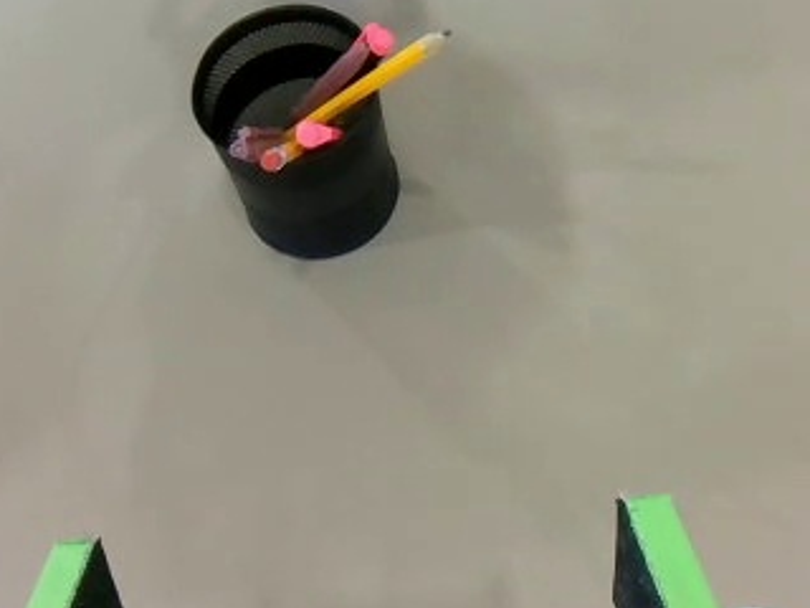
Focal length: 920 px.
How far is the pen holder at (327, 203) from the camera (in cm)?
45.1
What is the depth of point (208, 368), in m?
0.45
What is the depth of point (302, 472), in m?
0.42
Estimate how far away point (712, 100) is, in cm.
46.8
